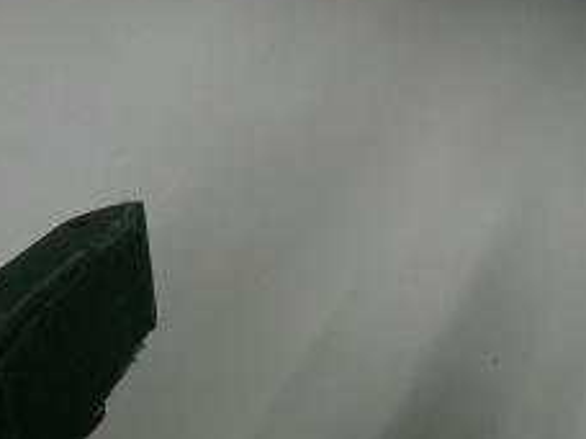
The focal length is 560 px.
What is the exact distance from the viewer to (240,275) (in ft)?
0.52

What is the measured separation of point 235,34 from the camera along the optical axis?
0.680 feet

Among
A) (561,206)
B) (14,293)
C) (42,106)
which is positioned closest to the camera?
(14,293)

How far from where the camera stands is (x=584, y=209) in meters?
0.16

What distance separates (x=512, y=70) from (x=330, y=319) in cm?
11.5

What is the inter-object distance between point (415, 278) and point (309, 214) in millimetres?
37

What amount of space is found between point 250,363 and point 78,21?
146 millimetres

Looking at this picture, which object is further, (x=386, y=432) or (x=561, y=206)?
(x=561, y=206)

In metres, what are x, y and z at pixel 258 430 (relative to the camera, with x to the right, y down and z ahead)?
(-0.008, 0.051, 0.139)

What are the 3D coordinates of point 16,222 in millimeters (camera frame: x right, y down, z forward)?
(-79, 0, 172)

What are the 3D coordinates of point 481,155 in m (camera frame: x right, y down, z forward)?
(0.062, -0.021, 0.175)

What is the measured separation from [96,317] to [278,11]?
16.5cm

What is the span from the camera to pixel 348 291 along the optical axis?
0.15m

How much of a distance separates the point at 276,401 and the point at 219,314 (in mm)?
28

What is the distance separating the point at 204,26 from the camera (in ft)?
0.69

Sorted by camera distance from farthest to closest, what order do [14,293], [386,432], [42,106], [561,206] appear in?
[42,106]
[561,206]
[386,432]
[14,293]

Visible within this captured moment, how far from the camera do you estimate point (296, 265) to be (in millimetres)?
160

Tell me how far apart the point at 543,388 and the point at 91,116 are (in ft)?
0.53

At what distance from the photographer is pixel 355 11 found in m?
0.21

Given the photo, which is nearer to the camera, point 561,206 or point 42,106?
point 561,206

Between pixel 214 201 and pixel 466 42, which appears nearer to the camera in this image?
pixel 214 201

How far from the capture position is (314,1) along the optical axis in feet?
0.70

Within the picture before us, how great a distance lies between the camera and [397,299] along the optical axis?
15.3 centimetres
